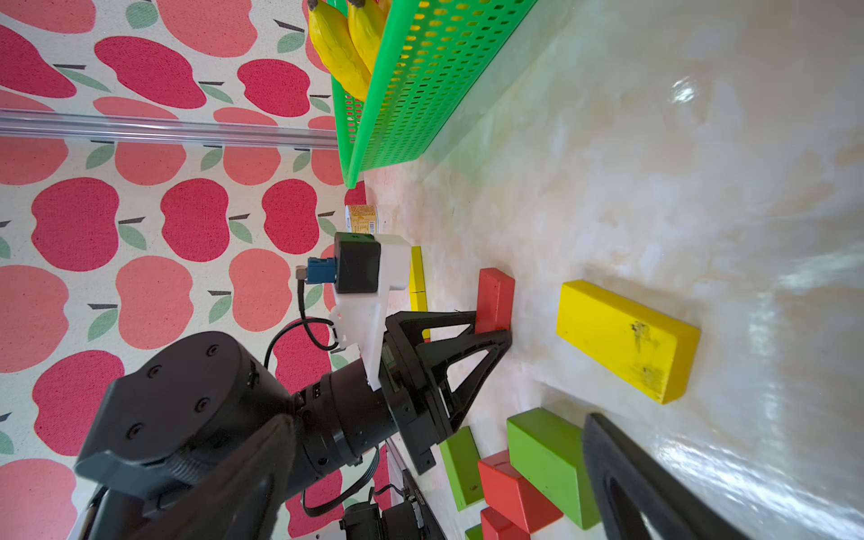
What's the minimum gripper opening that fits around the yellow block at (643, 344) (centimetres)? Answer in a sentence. The real width of the yellow block at (643, 344) is roughly 3.2 cm.
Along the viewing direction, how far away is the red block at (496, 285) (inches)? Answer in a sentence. The red block at (496, 285) lies at roughly 9.2 in from the camera.
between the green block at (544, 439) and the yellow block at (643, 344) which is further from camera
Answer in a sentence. Measured from the camera, the farther of the green block at (544, 439) and the yellow block at (643, 344) is the green block.
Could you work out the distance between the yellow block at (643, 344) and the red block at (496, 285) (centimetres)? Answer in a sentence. Taking depth into account, the yellow block at (643, 344) and the red block at (496, 285) are 11.3 cm apart.
